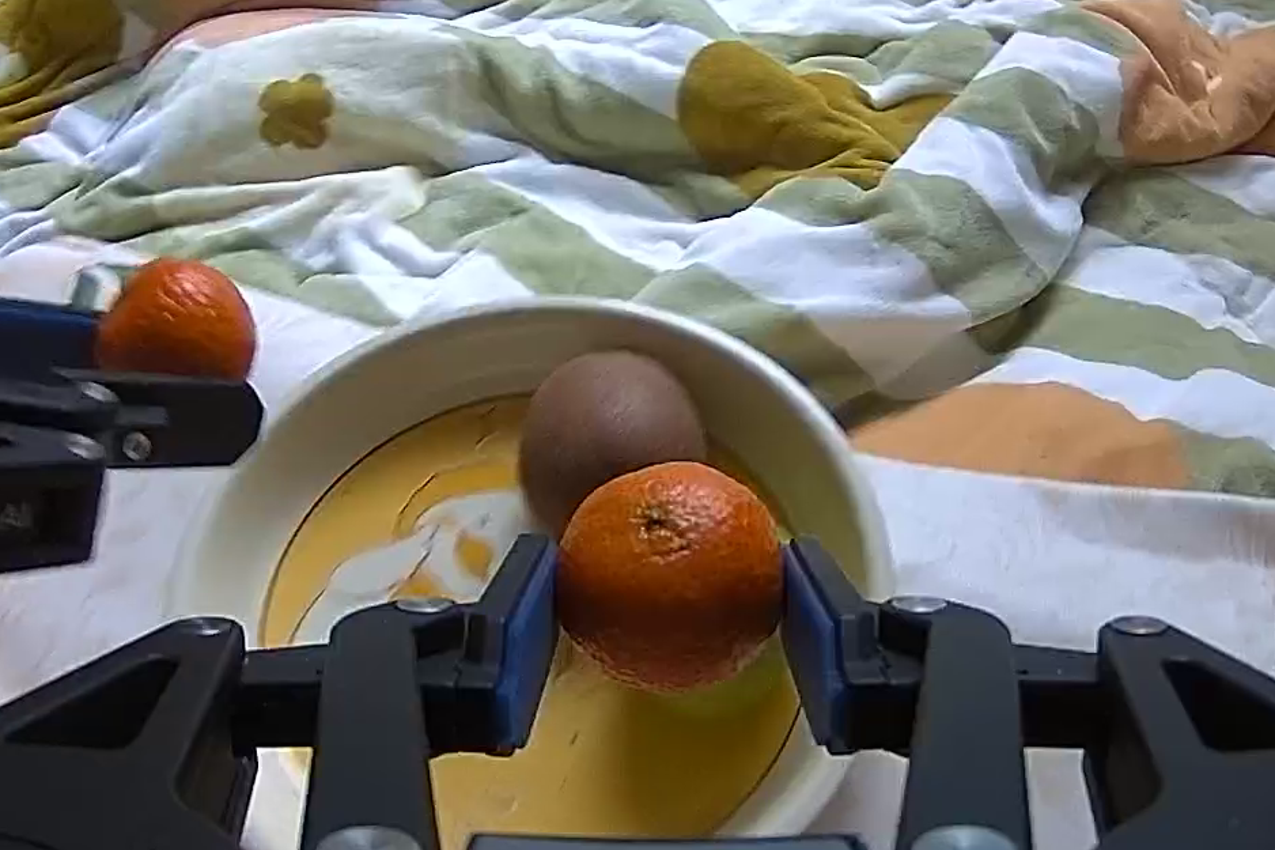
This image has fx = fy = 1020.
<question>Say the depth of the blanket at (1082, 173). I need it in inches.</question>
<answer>approx. 24.9 in</answer>
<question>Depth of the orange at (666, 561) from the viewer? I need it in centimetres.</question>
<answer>approx. 12.1 cm</answer>
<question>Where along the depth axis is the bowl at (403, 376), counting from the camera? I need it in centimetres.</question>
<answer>approx. 31.2 cm</answer>
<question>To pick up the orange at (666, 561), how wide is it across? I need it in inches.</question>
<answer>approx. 1.1 in</answer>
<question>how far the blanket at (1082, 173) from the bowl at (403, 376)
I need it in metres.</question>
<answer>approx. 0.496 m</answer>
